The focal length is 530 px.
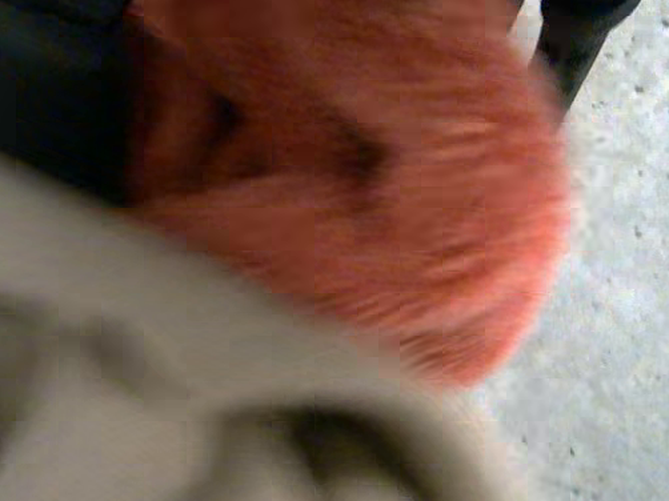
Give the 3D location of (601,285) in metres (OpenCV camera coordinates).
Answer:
(0.265, 0.035, 0.531)

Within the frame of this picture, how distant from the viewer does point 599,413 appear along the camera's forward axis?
1.724ft

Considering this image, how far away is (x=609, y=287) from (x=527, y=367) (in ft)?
0.379

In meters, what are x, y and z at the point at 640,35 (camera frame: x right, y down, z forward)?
(0.306, -0.216, 0.544)

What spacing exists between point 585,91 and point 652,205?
13.3 centimetres

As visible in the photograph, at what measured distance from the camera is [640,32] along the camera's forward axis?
0.544m

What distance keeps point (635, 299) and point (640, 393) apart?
0.311 ft

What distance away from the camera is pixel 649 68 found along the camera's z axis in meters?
0.544

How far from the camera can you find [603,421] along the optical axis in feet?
1.724

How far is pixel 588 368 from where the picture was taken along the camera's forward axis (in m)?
0.526

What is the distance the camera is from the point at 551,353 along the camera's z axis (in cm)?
52.3

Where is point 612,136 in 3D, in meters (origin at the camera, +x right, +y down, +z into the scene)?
(0.277, -0.113, 0.538)

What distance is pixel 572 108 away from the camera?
535 millimetres

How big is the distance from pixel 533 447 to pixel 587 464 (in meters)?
0.058

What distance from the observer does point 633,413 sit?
529 millimetres

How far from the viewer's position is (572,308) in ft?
1.728
